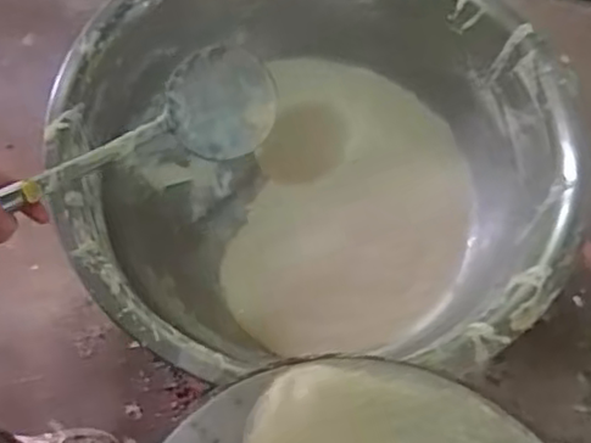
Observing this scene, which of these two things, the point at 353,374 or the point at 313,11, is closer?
the point at 353,374

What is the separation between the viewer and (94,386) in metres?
1.408

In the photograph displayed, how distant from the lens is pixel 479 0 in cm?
91.5

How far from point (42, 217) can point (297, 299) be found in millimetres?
419

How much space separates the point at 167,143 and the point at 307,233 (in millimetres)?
223

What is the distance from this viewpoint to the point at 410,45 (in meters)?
0.991

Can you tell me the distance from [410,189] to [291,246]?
0.540ft

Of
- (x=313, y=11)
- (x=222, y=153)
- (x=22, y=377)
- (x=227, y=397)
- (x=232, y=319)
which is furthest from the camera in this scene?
(x=22, y=377)

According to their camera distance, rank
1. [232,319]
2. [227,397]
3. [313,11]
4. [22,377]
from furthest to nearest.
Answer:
[22,377], [313,11], [232,319], [227,397]

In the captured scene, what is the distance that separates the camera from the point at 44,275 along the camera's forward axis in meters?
1.467

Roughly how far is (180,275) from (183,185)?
4.90 inches

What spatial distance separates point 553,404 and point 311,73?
0.895 metres

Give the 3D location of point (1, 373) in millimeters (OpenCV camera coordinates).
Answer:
(-582, 300, 1398)

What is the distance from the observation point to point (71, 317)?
144.3 centimetres

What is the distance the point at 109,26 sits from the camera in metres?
0.847

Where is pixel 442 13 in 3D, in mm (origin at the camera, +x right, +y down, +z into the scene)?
(173, -249, 964)

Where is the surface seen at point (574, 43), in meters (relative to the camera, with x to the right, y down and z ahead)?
(0.654, -0.420, 1.943)

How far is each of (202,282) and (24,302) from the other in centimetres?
70.8

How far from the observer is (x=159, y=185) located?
3.137 ft

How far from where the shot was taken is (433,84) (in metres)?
1.013

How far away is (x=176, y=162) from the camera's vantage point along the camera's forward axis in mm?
979

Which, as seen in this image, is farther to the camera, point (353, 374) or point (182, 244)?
point (182, 244)
